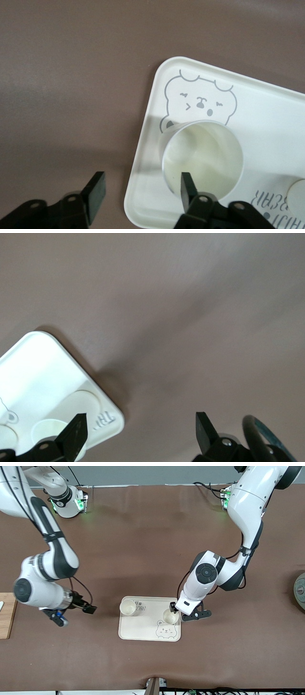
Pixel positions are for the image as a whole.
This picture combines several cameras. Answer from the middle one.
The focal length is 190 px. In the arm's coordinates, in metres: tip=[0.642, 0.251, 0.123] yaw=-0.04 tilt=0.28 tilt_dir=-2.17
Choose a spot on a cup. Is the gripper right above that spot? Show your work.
Cup: at (42, 429)
Going straight down, the gripper lands at: (158, 358)
Offset right in the image ≈ -0.143 m
Offset up in the image ≈ -0.071 m
Image right, in the arm's axes = (cos(yaw), sin(yaw)) = (cos(-0.04), sin(-0.04)) = (0.999, -0.040)
Image up, in the arm's axes = (-sin(yaw), cos(yaw)) = (0.040, 0.999)
Move = offset right · image right + offset up · image up = -0.143 · (0.999, -0.040) + (-0.071) · (0.040, 0.999) = (-0.146, -0.065) m
Goal = tip + move = (0.642, 0.251) + (-0.146, -0.065) = (0.496, 0.186) m
Length of the move = √((-0.146)² + (-0.065)²) = 0.160 m
Lined up (within 0.02 m)? 0.160 ≥ 0.02, so no
